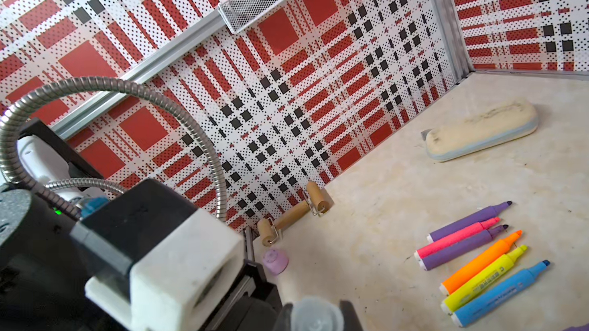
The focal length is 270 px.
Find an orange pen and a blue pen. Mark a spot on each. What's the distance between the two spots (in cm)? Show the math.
Orange pen: pixel (501, 247), depth: about 33.8 cm
Blue pen: pixel (504, 290), depth: about 30.2 cm
Difference in the image plane: about 4.1 cm
Depth difference = 33.8 - 30.2 = 3.6 cm
Straight-line distance = sqrt(difference in the image plane^2 + depth difference^2) = sqrt(4.1^2 + 3.6^2) = 5.5 cm
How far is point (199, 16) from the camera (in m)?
0.557
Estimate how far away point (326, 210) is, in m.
0.605
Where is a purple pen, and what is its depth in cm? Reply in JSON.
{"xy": [490, 211], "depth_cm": 38.0}
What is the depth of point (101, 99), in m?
0.528
